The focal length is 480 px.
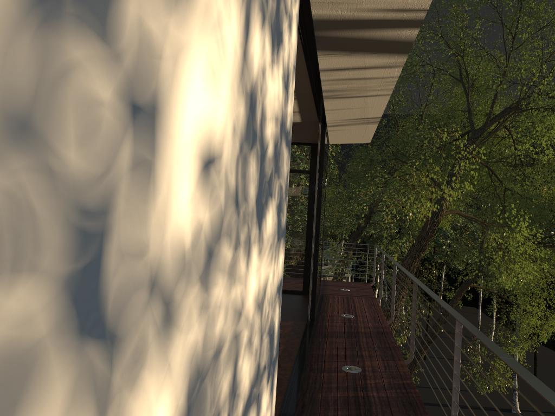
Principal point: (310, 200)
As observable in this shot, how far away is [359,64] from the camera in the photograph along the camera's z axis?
151 inches

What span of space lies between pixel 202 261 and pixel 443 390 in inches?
1425

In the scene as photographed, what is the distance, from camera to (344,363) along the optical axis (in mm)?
4330

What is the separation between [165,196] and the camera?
0.81 ft

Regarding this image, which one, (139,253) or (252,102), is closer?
(139,253)

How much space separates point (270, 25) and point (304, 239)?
24.1 feet

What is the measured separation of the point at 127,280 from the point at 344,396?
364 cm

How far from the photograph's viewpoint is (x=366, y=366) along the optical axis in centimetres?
427

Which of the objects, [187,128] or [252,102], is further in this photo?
[252,102]

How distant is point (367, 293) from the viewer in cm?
830

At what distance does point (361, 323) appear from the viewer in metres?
5.95

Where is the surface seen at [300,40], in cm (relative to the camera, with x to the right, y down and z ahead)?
(-7, -106, 317)

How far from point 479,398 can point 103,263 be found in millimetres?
35759

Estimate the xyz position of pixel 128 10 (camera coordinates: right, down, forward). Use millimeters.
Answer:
(-74, -77, 194)

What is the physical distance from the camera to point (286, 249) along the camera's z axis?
785 centimetres

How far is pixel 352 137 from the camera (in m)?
7.68

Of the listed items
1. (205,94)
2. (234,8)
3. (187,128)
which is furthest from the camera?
(234,8)

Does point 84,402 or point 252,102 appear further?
point 252,102

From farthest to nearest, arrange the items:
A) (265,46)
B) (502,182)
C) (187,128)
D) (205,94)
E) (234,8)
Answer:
(502,182) → (265,46) → (234,8) → (205,94) → (187,128)

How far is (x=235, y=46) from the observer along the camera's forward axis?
1.25ft

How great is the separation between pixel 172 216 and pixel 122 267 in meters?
0.06

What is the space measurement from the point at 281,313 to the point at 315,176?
2.48m

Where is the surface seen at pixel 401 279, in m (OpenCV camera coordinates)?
(1.99, 1.72, 10.50)
